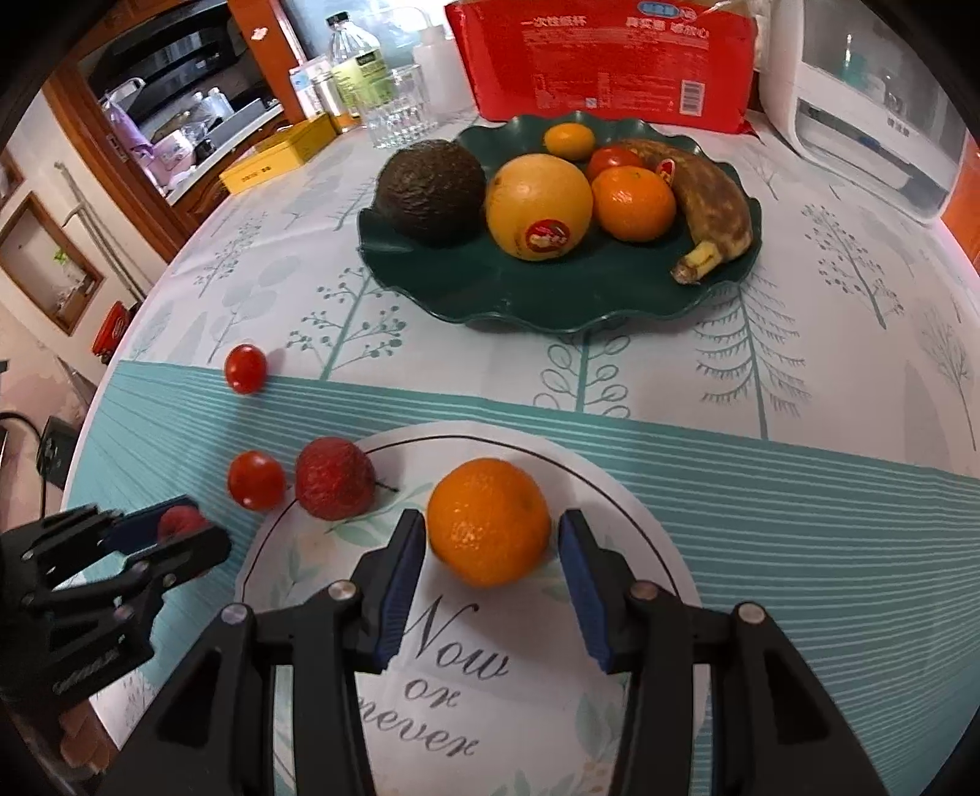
For moving the yellow stickered grapefruit to the round orange mandarin, state the direction in the image: up or down.
=> down
Going by the photo, to move the dark avocado to where the browned banana is, would you go right or left?
=> right
Moving the browned banana horizontally to reach the dark green wavy-rimmed plate at pixel (428, 275): right or left?
=> left
